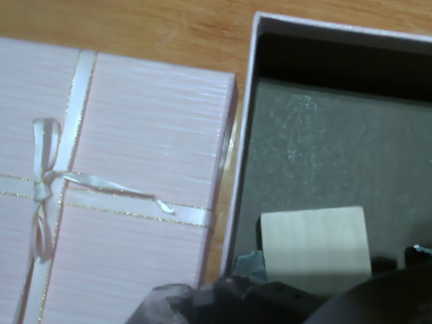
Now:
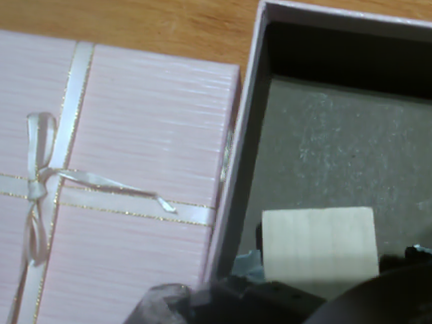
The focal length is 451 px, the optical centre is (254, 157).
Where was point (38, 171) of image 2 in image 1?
[43, 174]
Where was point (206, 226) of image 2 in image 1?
[203, 227]
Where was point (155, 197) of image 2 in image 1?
[154, 199]
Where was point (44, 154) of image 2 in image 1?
[49, 158]
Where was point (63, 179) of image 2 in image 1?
[67, 181]
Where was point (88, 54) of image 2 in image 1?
[91, 62]
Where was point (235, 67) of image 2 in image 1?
[231, 75]
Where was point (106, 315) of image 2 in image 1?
[108, 310]
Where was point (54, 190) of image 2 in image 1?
[59, 192]
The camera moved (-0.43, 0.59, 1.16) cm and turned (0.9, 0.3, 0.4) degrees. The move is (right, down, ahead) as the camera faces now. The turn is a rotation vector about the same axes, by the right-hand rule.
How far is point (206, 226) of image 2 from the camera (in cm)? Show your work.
Same point in image 1: (203, 227)
Lens distortion: small
With the camera's turn undone = (203, 227) rotated by (-0.9, -0.3, -0.4) degrees = (201, 235)
Disparity in y = 235 - 226 = 9 px, too small to triangulate
Depth ≈ 21.7 cm
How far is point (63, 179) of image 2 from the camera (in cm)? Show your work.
Same point in image 1: (67, 181)
Lens distortion: small
With the camera's turn undone = (67, 181) rotated by (-0.9, -0.3, -0.4) degrees = (64, 189)
Disparity in y = 189 - 179 = 10 px
Pixels from centre = 189 - 157 = 32 px
Depth = (focal length × move down - pixels from centre × move ahead) / disparity = (451 × 0.59 - 32 × 1.16) / 10 = (266.09 - 37.12) / 10 = 228.97 / 10 = 22.9 cm
